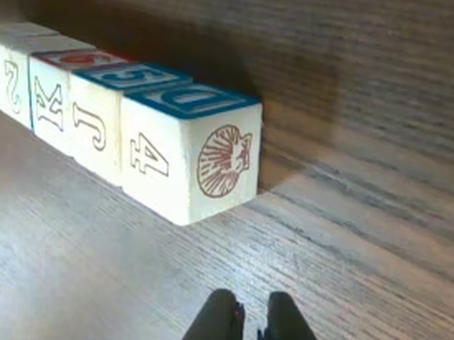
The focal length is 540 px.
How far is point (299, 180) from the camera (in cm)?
15.2
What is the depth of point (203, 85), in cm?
16.6
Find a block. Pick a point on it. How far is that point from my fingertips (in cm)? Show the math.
Where the fingertips would meet: pixel (246, 317), depth ≈ 9.5 cm
Block: pixel (192, 124), depth ≈ 13.7 cm
Ahead = object depth - fingertip depth = 13.7 - 9.5 = 4.2 cm
Right of the fingertips ≈ -1.4 cm
Down from the fingertips ≈ -3.4 cm
Distance = √(ahead² + right² + down²) = √(4.2² + (-1.4)² + (-3.4)²) = 5.6 cm
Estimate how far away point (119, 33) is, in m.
0.202
